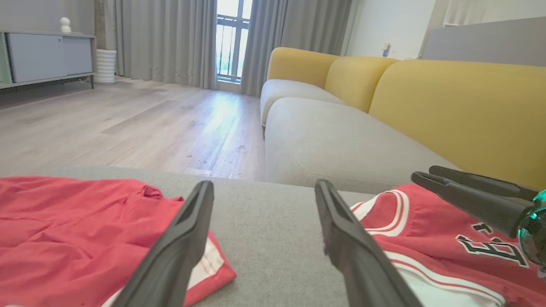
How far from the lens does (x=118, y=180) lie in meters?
0.321

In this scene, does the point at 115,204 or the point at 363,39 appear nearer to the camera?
the point at 115,204

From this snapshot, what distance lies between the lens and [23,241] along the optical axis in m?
0.212

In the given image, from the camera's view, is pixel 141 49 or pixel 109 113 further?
pixel 141 49

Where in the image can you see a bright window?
[229, 18]

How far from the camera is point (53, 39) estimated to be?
1.875 metres

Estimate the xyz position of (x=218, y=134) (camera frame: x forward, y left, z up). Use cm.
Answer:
(181.8, 38.0, 13.1)

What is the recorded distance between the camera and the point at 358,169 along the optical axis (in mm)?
652

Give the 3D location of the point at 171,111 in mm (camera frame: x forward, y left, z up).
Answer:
(2178, 857, 352)

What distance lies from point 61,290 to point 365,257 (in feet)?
0.679

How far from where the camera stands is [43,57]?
71.24 inches

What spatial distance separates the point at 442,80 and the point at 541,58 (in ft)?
1.156

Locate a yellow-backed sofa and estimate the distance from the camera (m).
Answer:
(454, 102), 0.952 m

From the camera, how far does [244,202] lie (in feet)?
1.166

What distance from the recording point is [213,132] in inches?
72.58

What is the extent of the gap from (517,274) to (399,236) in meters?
0.118

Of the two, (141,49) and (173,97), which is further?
(141,49)

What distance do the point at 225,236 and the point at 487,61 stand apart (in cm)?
151.0

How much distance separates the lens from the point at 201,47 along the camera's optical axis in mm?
3409
